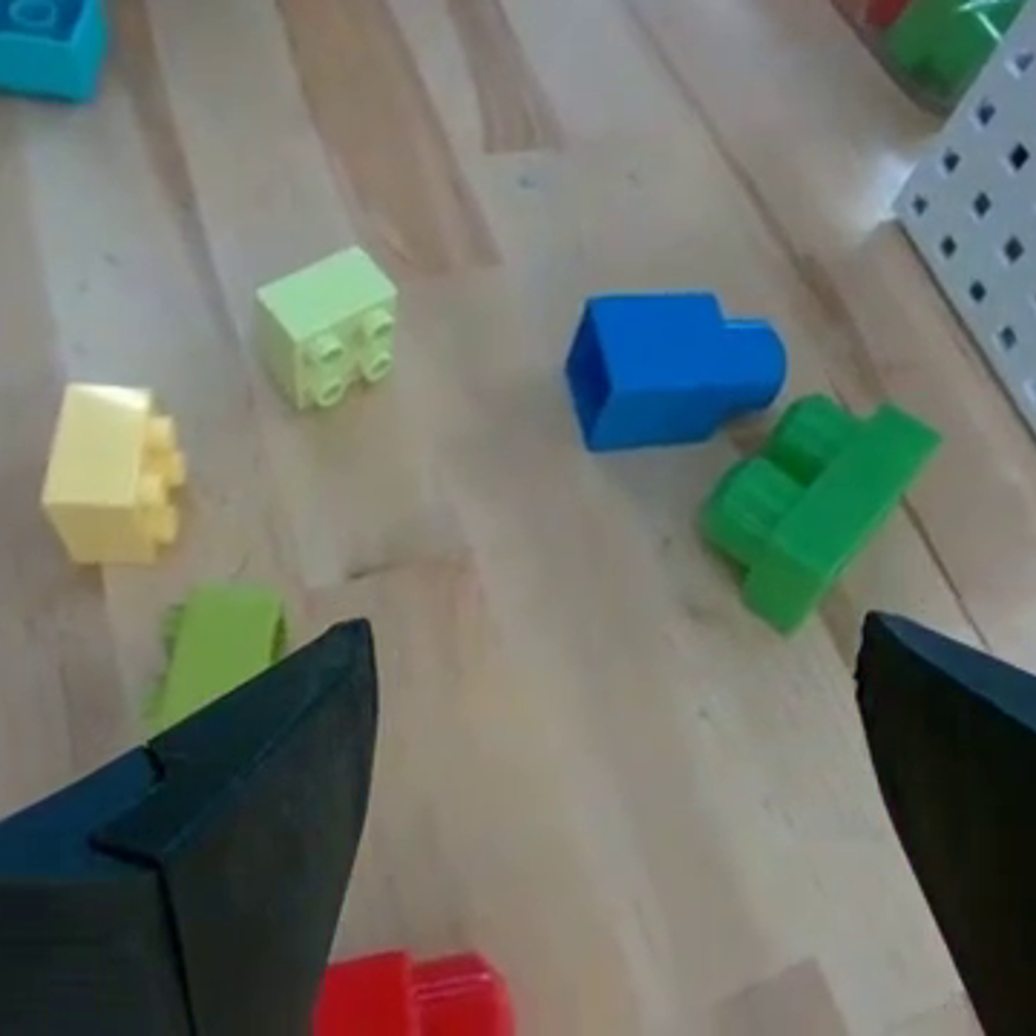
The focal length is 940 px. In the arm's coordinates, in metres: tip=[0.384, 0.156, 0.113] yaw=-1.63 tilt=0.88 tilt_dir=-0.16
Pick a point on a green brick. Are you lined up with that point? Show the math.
Green brick: at (801, 502)
Where the gripper would land, going straight down: (536, 854)
Offset right in the picture: about 0.064 m
Offset up in the picture: about 0.083 m
Picture right, in the arm's axes = (cos(yaw), sin(yaw)) = (cos(-1.63), sin(-1.63)) = (-0.059, -0.998)
Picture up, in the arm's axes = (-sin(yaw), cos(yaw)) = (0.998, -0.059)
Move = offset right * picture right + offset up * picture up = 0.064 * (-0.059, -0.998) + 0.083 * (0.998, -0.059) = (0.079, -0.069) m
Goal = tip + move = (0.384, 0.156) + (0.079, -0.069) = (0.463, 0.087) m
Distance to move = sqrt(0.079^2 + (-0.069)^2) = 0.105 m
Lined up (within 0.02 m)? 0.105 >= 0.02, so no
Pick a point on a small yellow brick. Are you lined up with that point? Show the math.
Small yellow brick: at (116, 461)
Where the gripper would land, going straight down: (536, 854)
Offset right in the picture: about -0.100 m
Offset up in the picture: about 0.075 m
Picture right, in the arm's axes = (cos(yaw), sin(yaw)) = (cos(-1.63), sin(-1.63)) = (-0.059, -0.998)
Picture up, in the arm's axes = (-sin(yaw), cos(yaw)) = (0.998, -0.059)
Move = offset right * picture right + offset up * picture up = -0.100 * (-0.059, -0.998) + 0.075 * (0.998, -0.059) = (0.081, 0.095) m
Goal = tip + move = (0.384, 0.156) + (0.081, 0.095) = (0.465, 0.251) m
Distance to move = sqrt(0.081^2 + 0.095^2) = 0.125 m
Lined up (within 0.02 m)? 0.125 >= 0.02, so no
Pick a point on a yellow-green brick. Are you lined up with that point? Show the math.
Yellow-green brick: at (329, 303)
Where the gripper would land, going straight down: (536, 854)
Offset right in the picture: about -0.059 m
Offset up in the picture: about 0.128 m
Picture right, in the arm's axes = (cos(yaw), sin(yaw)) = (cos(-1.63), sin(-1.63)) = (-0.059, -0.998)
Picture up, in the arm's axes = (-sin(yaw), cos(yaw)) = (0.998, -0.059)
Move = offset right * picture right + offset up * picture up = -0.059 * (-0.059, -0.998) + 0.128 * (0.998, -0.059) = (0.131, 0.051) m
Goal = tip + move = (0.384, 0.156) + (0.131, 0.051) = (0.515, 0.207) m
Distance to move = sqrt(0.131^2 + 0.051^2) = 0.141 m
Lined up (within 0.02 m)? 0.141 >= 0.02, so no
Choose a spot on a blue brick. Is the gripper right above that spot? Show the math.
Blue brick: at (674, 369)
Where the gripper would land, going straight down: (536, 854)
Offset right in the picture: about 0.033 m
Offset up in the picture: about 0.120 m
Picture right, in the arm's axes = (cos(yaw), sin(yaw)) = (cos(-1.63), sin(-1.63)) = (-0.059, -0.998)
Picture up, in the arm's axes = (-sin(yaw), cos(yaw)) = (0.998, -0.059)
Move = offset right * picture right + offset up * picture up = 0.033 * (-0.059, -0.998) + 0.120 * (0.998, -0.059) = (0.118, -0.040) m
Goal = tip + move = (0.384, 0.156) + (0.118, -0.040) = (0.502, 0.116) m
Distance to move = sqrt(0.118^2 + (-0.040)^2) = 0.125 m
Lined up (within 0.02 m)? 0.125 >= 0.02, so no
